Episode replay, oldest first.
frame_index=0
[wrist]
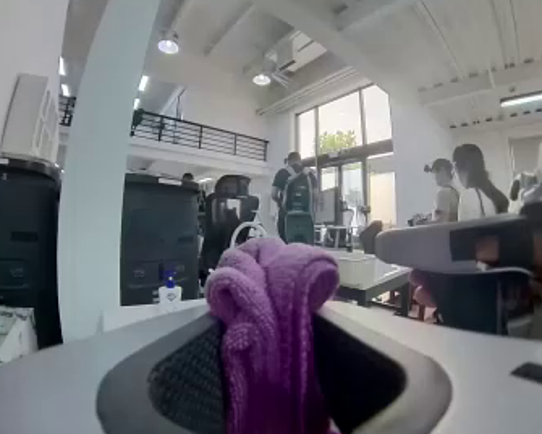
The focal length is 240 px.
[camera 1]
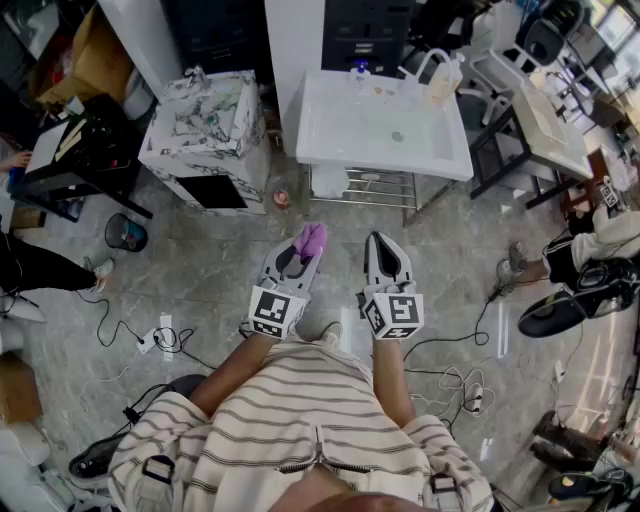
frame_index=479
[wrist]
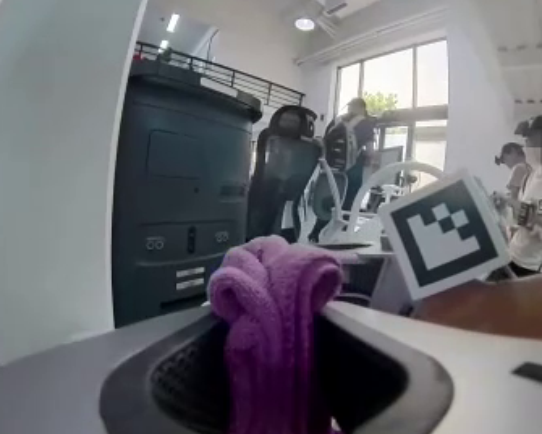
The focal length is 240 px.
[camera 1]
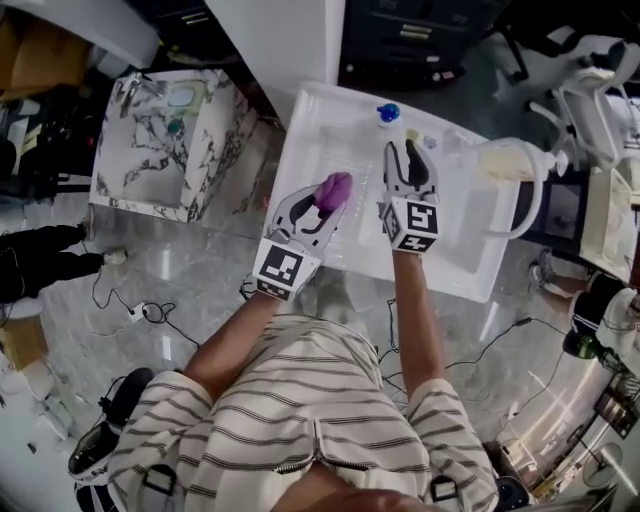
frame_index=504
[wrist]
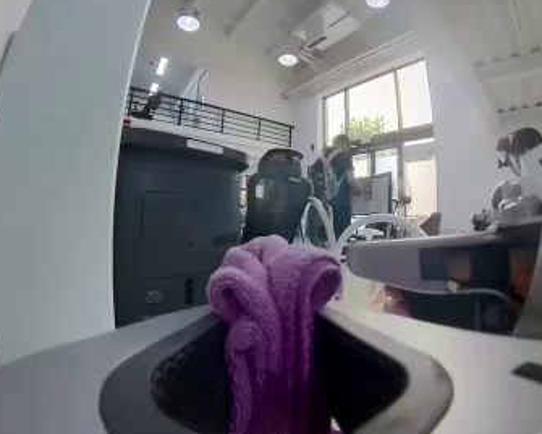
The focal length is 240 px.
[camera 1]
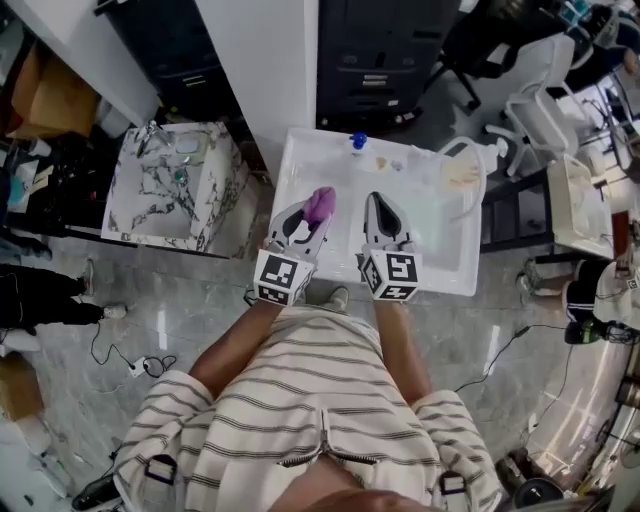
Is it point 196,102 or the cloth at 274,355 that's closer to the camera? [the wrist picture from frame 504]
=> cloth at 274,355
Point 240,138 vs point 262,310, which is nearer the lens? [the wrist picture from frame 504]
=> point 262,310
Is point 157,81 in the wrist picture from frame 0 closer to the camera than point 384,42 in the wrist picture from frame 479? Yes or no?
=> No.
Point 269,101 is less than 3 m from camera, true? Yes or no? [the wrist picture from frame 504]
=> No.
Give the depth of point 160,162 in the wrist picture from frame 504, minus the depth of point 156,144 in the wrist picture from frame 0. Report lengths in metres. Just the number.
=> -4.72
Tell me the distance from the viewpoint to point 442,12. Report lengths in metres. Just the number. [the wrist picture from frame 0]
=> 1.41
